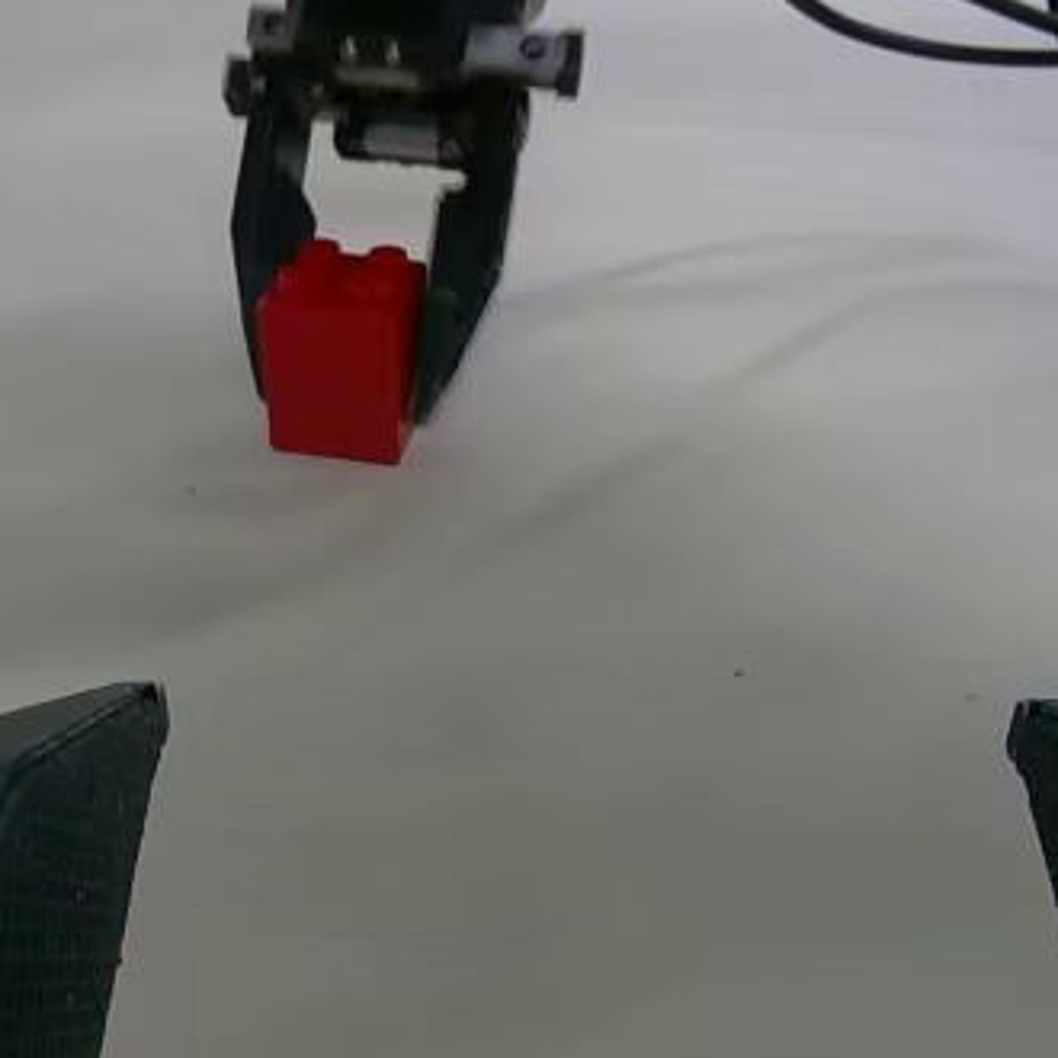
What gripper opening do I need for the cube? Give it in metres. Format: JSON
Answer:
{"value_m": 0.034}
